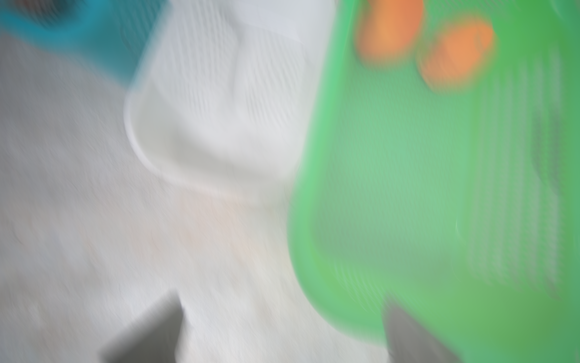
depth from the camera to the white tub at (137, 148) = 0.177m
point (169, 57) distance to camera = 0.195m
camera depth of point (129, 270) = 0.223m
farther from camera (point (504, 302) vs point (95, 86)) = Point (95, 86)
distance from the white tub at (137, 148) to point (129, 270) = 0.131m
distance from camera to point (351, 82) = 0.281m
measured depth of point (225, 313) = 0.228m
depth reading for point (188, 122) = 0.251m
